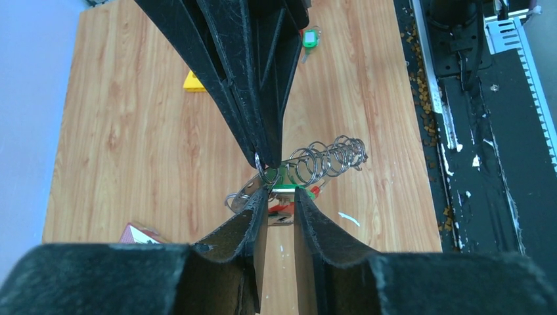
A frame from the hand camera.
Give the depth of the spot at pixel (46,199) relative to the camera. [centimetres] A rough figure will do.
Around 58 centimetres.

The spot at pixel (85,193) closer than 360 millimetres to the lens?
Nope.

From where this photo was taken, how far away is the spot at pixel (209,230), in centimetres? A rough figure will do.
Around 46 centimetres.

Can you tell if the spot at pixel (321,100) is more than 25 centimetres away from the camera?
Yep.

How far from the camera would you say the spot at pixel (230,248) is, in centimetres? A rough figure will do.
Around 7 centimetres.

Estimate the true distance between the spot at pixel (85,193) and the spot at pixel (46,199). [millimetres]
Around 105 millimetres.

